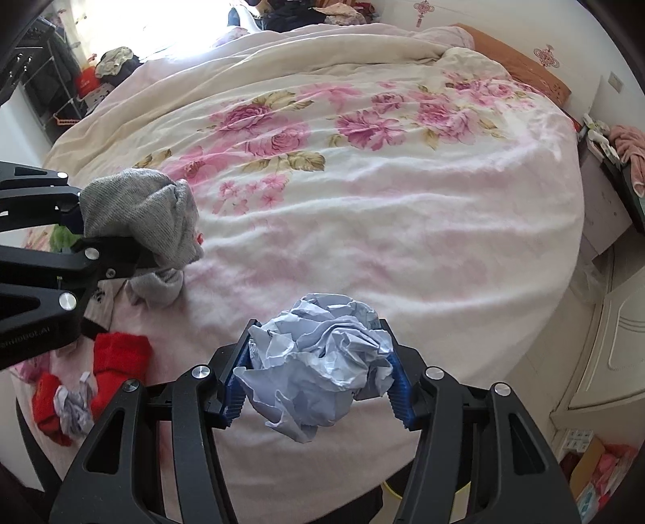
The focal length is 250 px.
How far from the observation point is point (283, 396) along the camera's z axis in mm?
75

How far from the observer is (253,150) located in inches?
11.54

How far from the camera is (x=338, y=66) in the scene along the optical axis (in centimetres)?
46.3

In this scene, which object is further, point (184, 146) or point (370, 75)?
point (370, 75)

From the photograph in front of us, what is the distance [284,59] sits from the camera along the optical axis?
422 millimetres

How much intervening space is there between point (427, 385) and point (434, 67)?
0.742 m

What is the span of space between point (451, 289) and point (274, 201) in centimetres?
18.7

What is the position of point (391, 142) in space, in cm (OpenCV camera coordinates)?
(9.5, -15.8, 28.3)

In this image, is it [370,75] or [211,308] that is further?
[370,75]

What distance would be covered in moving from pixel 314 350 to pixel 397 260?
13.8cm

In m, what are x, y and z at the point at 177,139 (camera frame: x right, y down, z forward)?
(-0.235, -0.210, 0.329)

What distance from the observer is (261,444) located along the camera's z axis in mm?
143

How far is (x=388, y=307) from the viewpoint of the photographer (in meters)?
0.184

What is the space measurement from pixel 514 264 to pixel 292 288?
228mm

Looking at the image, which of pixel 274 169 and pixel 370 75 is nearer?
pixel 274 169

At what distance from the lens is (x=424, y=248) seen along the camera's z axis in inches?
8.04

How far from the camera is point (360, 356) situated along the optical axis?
0.084m

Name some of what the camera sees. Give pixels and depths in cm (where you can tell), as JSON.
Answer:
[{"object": "smaller crumpled paper", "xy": [74, 402]}, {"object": "crumpled pale-blue paper ball", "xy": [322, 358], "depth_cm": 8.2}, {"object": "floral duvet", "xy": [362, 181], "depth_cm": 25.1}, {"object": "bed among red socks", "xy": [117, 358], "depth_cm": 14.1}, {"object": "nightstand", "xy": [605, 201]}]
